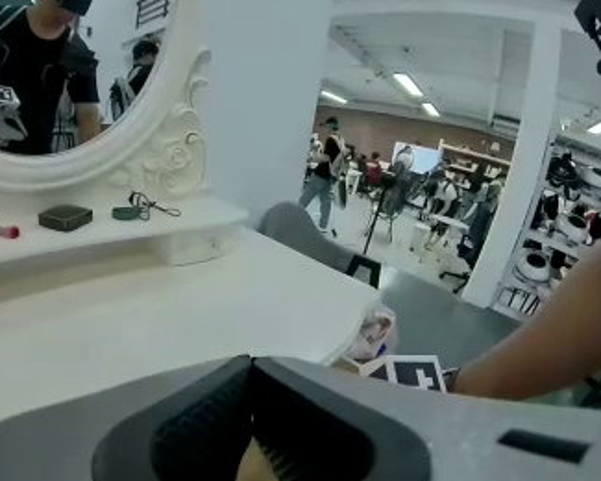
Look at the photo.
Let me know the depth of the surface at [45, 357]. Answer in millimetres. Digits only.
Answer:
224
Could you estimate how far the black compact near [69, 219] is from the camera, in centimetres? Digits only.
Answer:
32.3
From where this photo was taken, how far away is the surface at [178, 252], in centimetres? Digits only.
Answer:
47.9
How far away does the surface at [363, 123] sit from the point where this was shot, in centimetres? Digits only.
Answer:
524.3
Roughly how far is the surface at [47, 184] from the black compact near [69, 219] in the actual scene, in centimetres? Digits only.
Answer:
7.6
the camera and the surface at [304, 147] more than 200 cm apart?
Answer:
no
